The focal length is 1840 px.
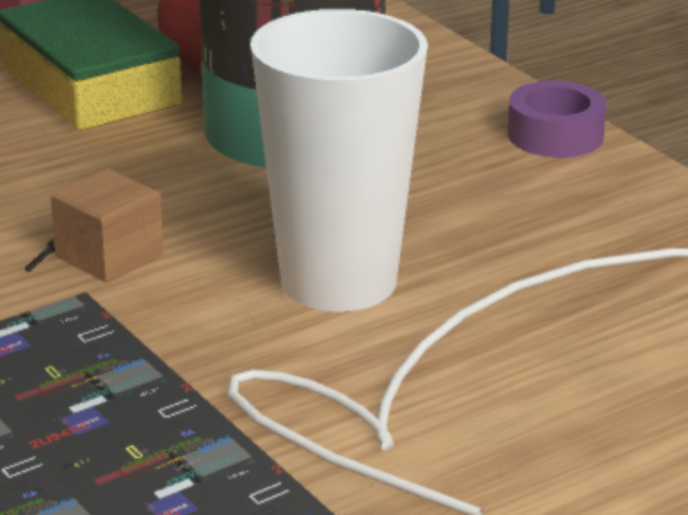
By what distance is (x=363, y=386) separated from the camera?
28.01 inches

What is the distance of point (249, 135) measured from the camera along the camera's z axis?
86.4cm

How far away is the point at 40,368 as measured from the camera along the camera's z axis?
699 mm

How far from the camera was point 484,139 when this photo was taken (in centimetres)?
89.6

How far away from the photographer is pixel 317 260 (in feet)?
2.445

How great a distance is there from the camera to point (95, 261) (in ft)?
2.543

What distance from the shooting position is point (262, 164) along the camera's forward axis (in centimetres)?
86.9

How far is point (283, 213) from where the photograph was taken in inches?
29.28

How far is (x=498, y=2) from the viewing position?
290.7cm
